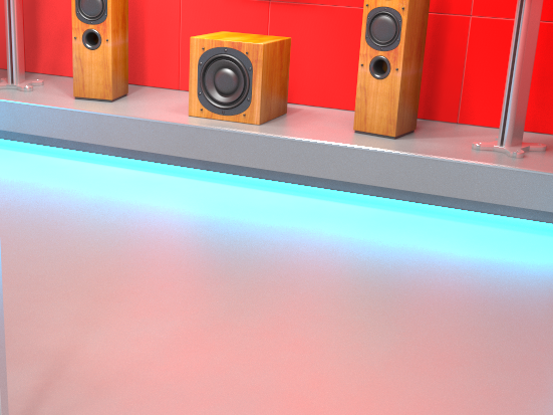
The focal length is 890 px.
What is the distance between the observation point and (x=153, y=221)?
3.41 m

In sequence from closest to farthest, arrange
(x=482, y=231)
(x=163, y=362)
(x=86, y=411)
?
(x=86, y=411) < (x=163, y=362) < (x=482, y=231)

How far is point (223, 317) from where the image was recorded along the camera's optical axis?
258 cm

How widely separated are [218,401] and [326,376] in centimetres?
31

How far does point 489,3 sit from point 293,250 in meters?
1.71

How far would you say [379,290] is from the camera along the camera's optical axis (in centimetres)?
285

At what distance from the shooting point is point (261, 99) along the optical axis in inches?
158

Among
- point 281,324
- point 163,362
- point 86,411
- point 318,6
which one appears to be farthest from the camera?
point 318,6

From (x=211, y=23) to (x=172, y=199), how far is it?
4.35ft

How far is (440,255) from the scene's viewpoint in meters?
3.22

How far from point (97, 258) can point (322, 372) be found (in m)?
1.04

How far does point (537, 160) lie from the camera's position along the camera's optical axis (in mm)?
3649

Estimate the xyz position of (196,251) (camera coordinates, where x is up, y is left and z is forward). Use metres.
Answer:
(-0.16, 0.28, 3.11)

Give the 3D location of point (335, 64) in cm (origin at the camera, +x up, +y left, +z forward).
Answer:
(71, -29, 447)

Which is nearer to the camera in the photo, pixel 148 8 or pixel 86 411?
pixel 86 411

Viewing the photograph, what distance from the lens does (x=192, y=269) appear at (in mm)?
2936

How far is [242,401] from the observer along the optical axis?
211 cm

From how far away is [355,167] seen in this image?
3.72 meters

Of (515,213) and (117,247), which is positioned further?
(515,213)

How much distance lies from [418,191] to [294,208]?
0.51 m

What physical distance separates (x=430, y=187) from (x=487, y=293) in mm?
833

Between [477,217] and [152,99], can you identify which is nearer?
[477,217]

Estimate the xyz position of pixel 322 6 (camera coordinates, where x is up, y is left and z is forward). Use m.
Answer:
(0.98, -0.22, 4.42)
